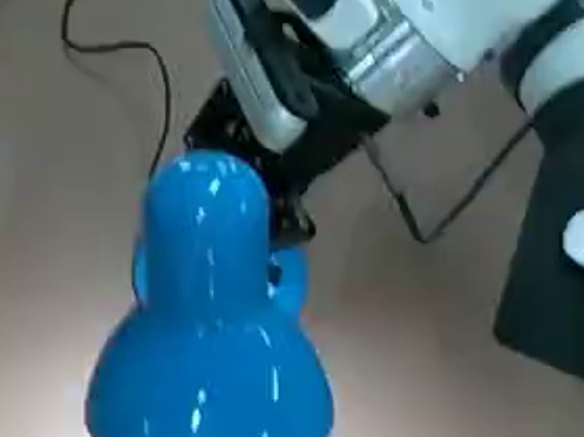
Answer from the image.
**Question:** I want the one farther from the camera, the lampshade near (x=208, y=329) or the point at (x=130, y=13). Answer in a sentence.
**Answer:** The farther one is the point at (x=130, y=13).

**Question:** Given the point at (x=541, y=97) and the point at (x=545, y=369), return the one farther from the camera. Tell me briefly.
**Answer:** Farther: the point at (x=545, y=369)

**Question:** Which is nearer to us in this shot, the point at (x=84, y=245) or the point at (x=323, y=105)? Answer in a sentence.
**Answer:** It looks like the point at (x=323, y=105) is nearer.

**Question:** I'd like the distance from the camera to the point at (x=193, y=283). Measure in cm. Roughly is fine. Answer in a sentence.
**Answer:** That's 31cm.

**Question:** The point at (x=86, y=366) — depth? Measure in cm. Roughly is fine. Tell me briefly.
**Answer:** Roughly 60cm.

